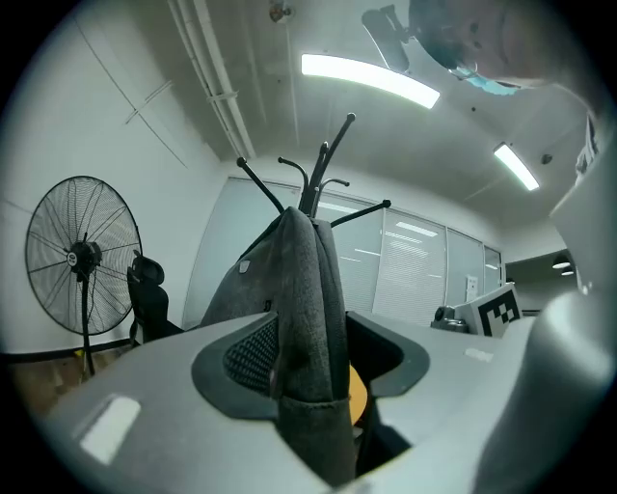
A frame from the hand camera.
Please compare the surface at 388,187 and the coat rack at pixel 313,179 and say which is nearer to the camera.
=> coat rack at pixel 313,179
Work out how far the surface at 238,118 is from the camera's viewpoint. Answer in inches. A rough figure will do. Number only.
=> 46
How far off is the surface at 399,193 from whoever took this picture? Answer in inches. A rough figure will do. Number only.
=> 70
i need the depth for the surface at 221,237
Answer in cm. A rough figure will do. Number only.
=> 157
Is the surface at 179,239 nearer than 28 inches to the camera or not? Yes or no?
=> No
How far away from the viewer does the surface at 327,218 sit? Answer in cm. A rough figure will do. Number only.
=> 168
